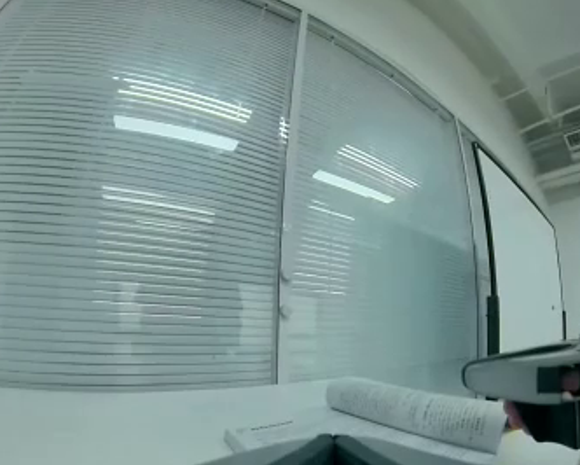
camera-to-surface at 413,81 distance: 123.8 cm.
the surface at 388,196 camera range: 94.8 cm.
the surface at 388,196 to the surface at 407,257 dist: 23.7 cm.
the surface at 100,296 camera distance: 49.9 cm.
